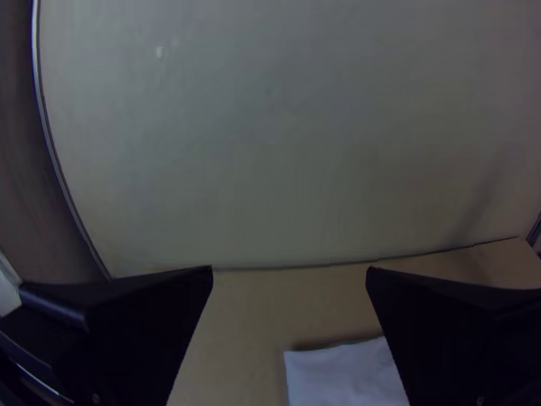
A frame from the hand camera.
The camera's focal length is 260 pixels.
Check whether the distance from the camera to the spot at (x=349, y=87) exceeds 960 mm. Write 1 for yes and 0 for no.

0

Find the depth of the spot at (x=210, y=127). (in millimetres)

420

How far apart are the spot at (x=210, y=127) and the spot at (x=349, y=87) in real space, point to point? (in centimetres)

24.6

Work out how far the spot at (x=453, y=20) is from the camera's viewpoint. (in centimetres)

31.7

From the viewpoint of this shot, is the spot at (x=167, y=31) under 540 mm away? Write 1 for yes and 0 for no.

1

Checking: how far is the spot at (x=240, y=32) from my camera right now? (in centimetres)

34.1

